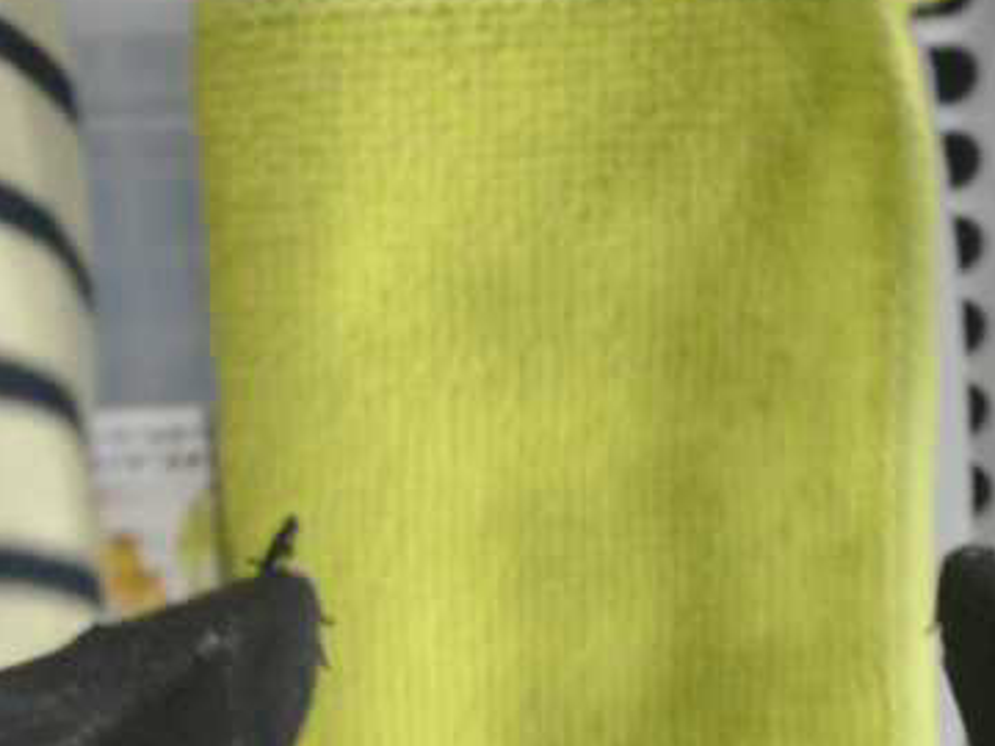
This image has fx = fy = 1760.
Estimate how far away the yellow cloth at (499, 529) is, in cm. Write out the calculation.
Physical size ≈ 8.4 cm
Opposite edges: (223, 533), (933, 523)
Apparent size = √((933 − 223)² + (533 − 523)²) = 710 px
Distance from the camera = focal length × physical size ÷ apparent size = 1760 × 8.4 ÷ 710 = 20.8 cm
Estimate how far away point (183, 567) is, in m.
0.221
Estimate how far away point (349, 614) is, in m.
0.207
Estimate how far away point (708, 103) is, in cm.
20.5
